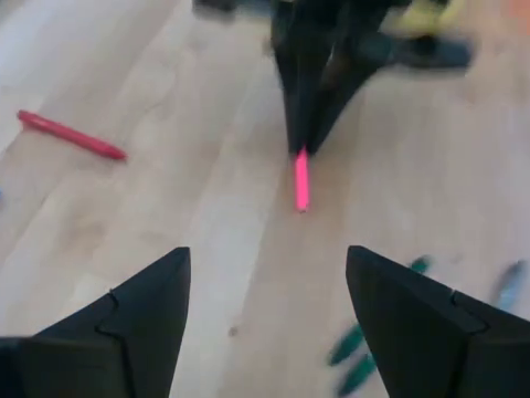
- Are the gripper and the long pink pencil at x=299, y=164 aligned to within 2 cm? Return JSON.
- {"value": false}
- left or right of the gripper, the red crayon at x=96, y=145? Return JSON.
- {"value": "left"}
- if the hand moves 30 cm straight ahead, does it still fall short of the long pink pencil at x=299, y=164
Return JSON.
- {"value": false}
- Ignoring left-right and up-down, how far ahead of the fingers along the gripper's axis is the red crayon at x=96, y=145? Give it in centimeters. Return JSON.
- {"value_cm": 14.7}
